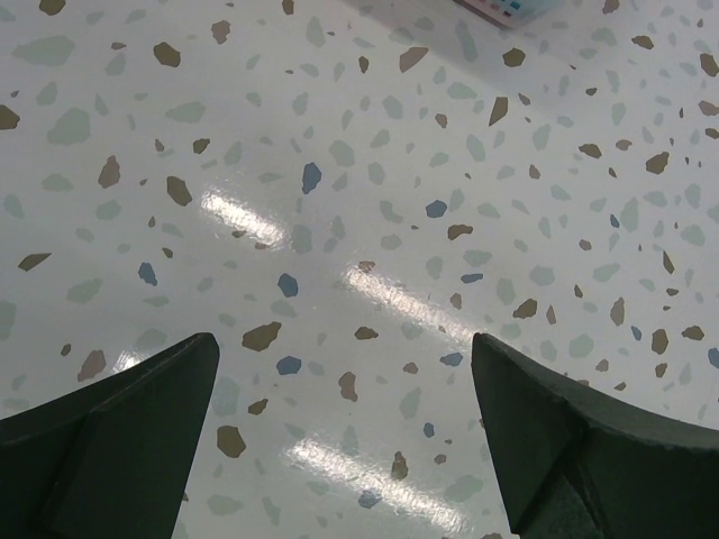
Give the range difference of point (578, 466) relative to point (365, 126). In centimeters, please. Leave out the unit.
-22.6
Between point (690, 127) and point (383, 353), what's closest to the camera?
point (383, 353)
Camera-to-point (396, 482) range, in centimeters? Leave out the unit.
28.3
